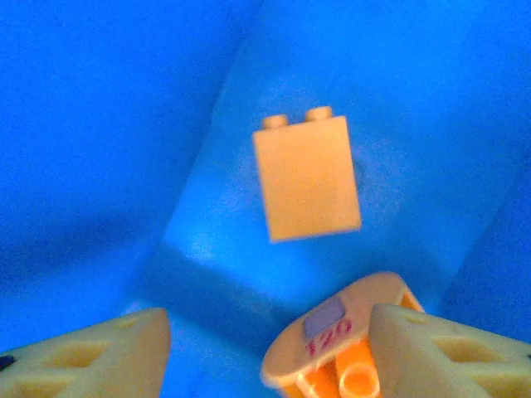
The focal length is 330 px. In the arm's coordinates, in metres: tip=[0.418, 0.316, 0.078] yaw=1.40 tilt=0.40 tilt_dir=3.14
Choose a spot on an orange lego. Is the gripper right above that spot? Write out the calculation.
Orange lego: at (319, 358)
Spot straight below the gripper: (277, 272)
Offset right in the image ≈ 0.015 m
Offset up in the image ≈ -0.019 m
Image right, in the arm's axes = (cos(yaw), sin(yaw)) = (cos(1.40), sin(1.40)) = (0.170, 0.985)
Image up, in the arm's axes = (-sin(yaw), cos(yaw)) = (-0.985, 0.170)
Move = offset right · image right + offset up · image up = 0.015 · (0.170, 0.985) + (-0.019) · (-0.985, 0.170) = (0.021, 0.012) m
New position = tip + move = (0.418, 0.316) + (0.021, 0.012) = (0.439, 0.328) m
Distance to move = √(0.021² + 0.012²) = 0.024 m
Lined up (within 0.02 m)? 0.024 ≥ 0.02, so no
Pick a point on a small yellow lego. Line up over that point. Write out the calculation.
Small yellow lego: at (304, 157)
Spot straight below the gripper: (277, 272)
Offset right in the image ≈ 0.012 m
Offset up in the image ≈ 0.049 m
Image right, in the arm's axes = (cos(yaw), sin(yaw)) = (cos(1.40), sin(1.40)) = (0.170, 0.985)
Image up, in the arm's axes = (-sin(yaw), cos(yaw)) = (-0.985, 0.170)
Move = offset right · image right + offset up · image up = 0.012 · (0.170, 0.985) + 0.049 · (-0.985, 0.170) = (-0.046, 0.020) m
New position = tip + move = (0.418, 0.316) + (-0.046, 0.020) = (0.372, 0.336) m
Distance to move = √((-0.046)² + 0.020²) = 0.050 m
Lined up before moving (within 0.02 m)? 0.050 ≥ 0.02, so no
